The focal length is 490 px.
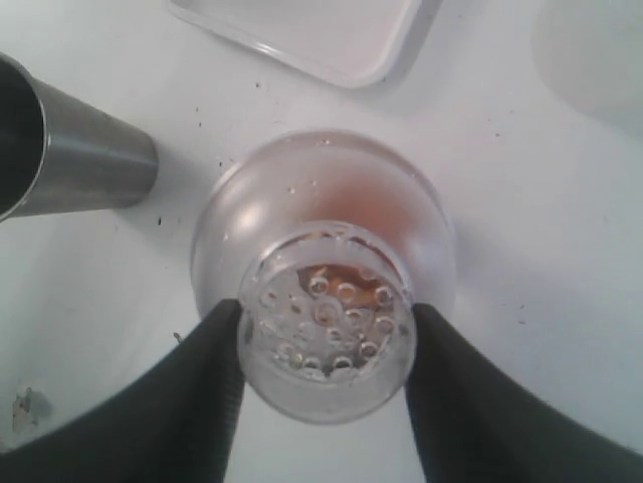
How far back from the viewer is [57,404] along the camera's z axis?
0.368 metres

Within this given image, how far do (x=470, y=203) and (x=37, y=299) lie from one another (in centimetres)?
32.0

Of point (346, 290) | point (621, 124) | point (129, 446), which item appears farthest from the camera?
point (621, 124)

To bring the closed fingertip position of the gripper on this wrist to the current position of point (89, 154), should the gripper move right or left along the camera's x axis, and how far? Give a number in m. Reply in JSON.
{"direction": "left", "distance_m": 0.128}

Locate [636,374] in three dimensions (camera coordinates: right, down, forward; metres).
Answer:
(0.183, 0.090, 0.290)

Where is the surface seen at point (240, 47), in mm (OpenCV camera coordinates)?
(-55, -119, 346)

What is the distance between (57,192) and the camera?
0.259 meters

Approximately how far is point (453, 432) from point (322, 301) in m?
0.037

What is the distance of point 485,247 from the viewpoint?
1.014ft

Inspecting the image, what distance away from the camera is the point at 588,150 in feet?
0.977

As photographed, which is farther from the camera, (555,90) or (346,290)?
(555,90)

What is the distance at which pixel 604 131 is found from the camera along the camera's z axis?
0.296 meters

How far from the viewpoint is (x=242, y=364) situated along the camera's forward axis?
11.0 centimetres

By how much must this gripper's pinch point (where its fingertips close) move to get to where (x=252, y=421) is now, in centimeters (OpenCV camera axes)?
(-4.7, 10.3, 21.6)

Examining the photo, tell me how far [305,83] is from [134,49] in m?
0.132

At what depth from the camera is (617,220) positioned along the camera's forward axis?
0.964ft

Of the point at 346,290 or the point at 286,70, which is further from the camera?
the point at 286,70

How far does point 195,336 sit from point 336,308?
3.0 centimetres

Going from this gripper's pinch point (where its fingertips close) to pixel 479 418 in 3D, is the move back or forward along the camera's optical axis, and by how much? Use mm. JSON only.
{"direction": "back", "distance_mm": 48}

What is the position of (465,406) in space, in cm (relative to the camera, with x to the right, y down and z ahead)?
(2.3, 2.9, 7.7)

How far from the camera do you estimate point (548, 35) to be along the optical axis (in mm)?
304

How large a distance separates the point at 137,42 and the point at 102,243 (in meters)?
0.148

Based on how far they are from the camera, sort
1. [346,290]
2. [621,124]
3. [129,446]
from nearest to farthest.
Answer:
[129,446] < [346,290] < [621,124]

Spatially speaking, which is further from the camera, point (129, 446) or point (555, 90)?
point (555, 90)

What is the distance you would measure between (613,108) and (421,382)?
0.868 ft

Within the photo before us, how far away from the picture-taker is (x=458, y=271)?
0.312 meters

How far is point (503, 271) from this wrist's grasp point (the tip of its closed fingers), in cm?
21.7
